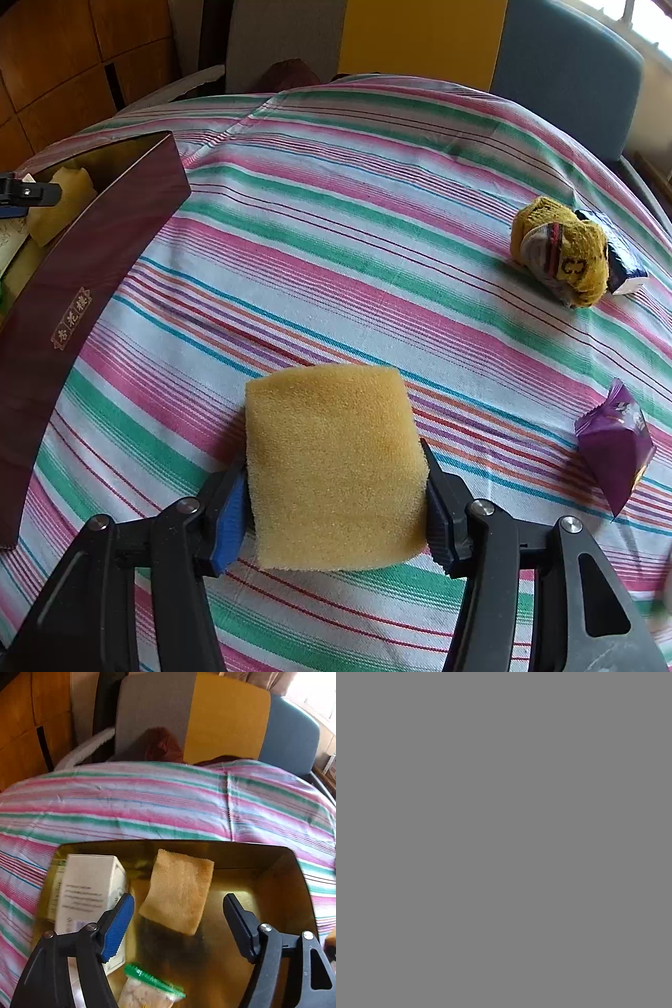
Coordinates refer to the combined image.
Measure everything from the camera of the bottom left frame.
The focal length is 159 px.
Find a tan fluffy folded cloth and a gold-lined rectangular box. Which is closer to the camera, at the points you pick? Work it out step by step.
Tan fluffy folded cloth: at (179, 891), depth ~ 13.5 cm
Gold-lined rectangular box: at (280, 878), depth ~ 17.3 cm
Depths: 13.5 < 17.3
Closer to the camera: tan fluffy folded cloth
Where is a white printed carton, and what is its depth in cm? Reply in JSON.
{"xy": [88, 891], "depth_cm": 10.6}
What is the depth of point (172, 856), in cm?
14.7
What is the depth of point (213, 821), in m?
0.238
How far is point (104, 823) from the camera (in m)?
0.217
